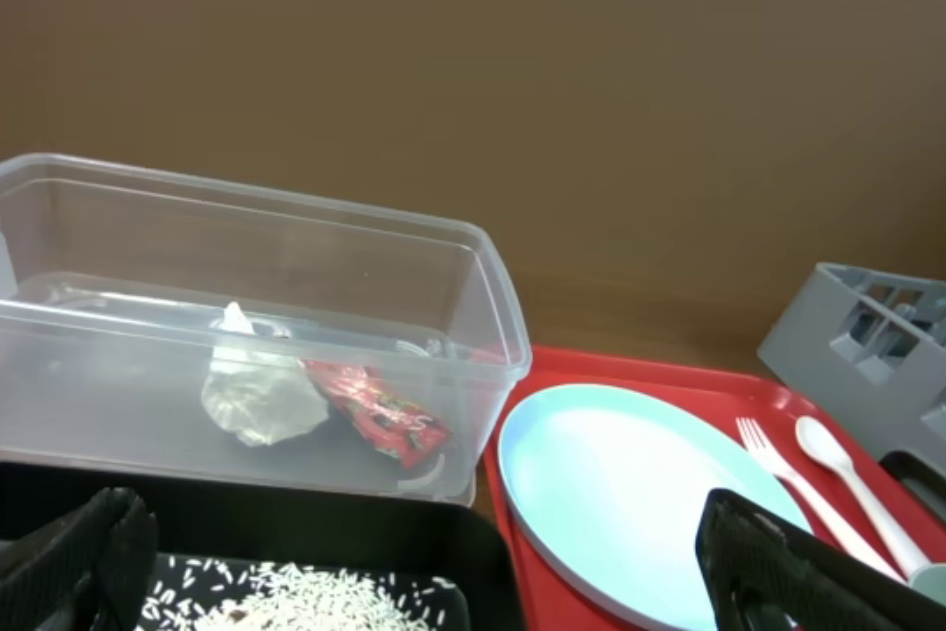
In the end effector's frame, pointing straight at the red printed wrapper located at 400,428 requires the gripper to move down.
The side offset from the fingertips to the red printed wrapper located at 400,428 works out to 1.3 centimeters to the left.
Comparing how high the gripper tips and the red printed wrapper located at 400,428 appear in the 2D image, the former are lower.
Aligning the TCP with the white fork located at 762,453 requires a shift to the right.
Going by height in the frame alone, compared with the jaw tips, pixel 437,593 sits lower.
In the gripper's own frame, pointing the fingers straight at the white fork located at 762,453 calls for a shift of 24.2 centimeters to the right and 19.5 centimeters down.
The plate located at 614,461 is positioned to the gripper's right.
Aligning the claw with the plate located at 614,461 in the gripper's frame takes 12.3 centimeters to the right and 17.7 centimeters down.
